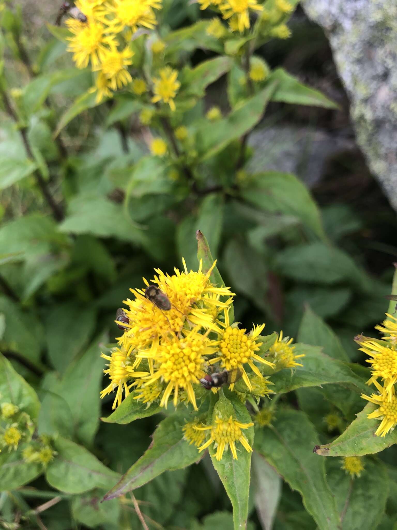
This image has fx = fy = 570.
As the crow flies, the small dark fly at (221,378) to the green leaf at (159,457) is 2.5 centimeters.
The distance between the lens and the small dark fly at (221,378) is 11.5 centimeters.
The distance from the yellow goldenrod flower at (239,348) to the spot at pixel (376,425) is 3.4 centimeters.
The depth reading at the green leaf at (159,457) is 12.5 centimeters.
